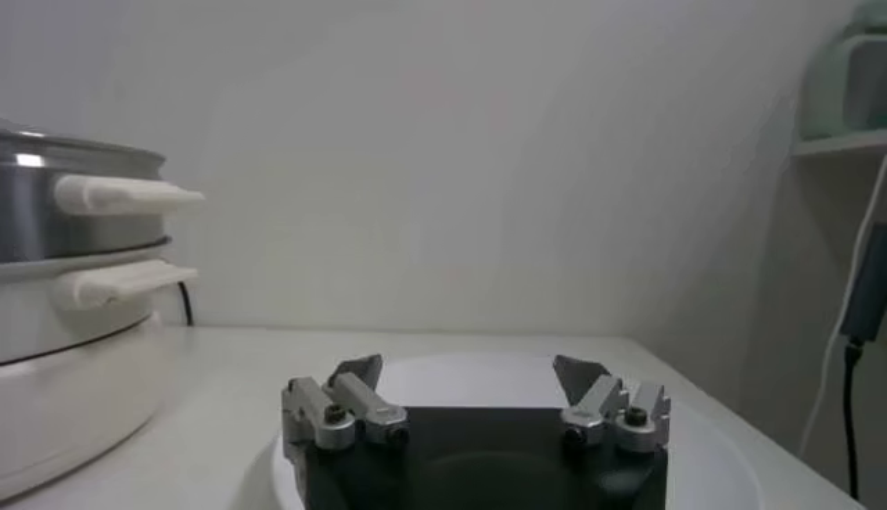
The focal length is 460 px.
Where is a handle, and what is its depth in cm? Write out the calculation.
Location: (90, 196)
Edges: (128, 214), (130, 179)
Apparent size = √((130 - 128)² + (214 - 179)²) = 35 px
Physical size ≈ 2.2 cm
Distance = focal length × physical size / apparent size = 460 × 2.2 / 35 = 28.9 cm
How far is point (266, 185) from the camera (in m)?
0.64
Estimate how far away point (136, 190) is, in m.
0.29
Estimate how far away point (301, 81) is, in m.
0.62
